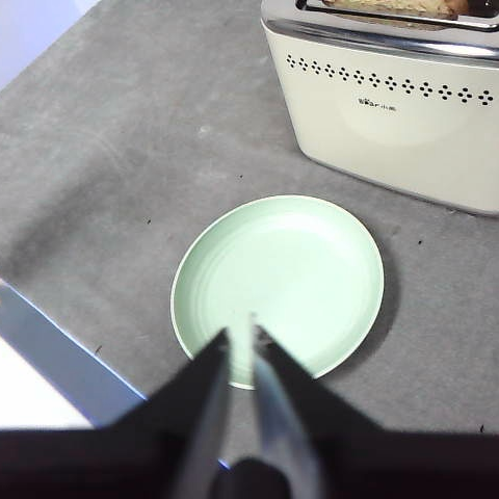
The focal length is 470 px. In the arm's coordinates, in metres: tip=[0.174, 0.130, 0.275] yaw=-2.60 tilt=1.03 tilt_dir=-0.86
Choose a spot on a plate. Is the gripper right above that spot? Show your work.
Plate: at (279, 286)
Where the gripper would land: (336, 498)
Error right in the picture ≈ -0.032 m
Error up in the picture ≈ 0.177 m
Picture right, in the arm's axes = (cos(yaw), sin(yaw)) = (cos(-2.60), sin(-2.60)) = (-0.857, -0.516)
Picture up, in the arm's axes = (-sin(yaw), cos(yaw)) = (0.516, -0.857)
Move = error right × picture right + error up × picture up = -0.032 × (-0.857, -0.516) + 0.177 × (0.516, -0.857) = (0.119, -0.135) m
Target = tip + move = (0.174, 0.130) + (0.119, -0.135) = (0.293, -0.005) m
Length of the move = √(0.119² + (-0.135)²) = 0.180 m
Lined up (within 0.02 m)? 0.180 ≥ 0.02, so no
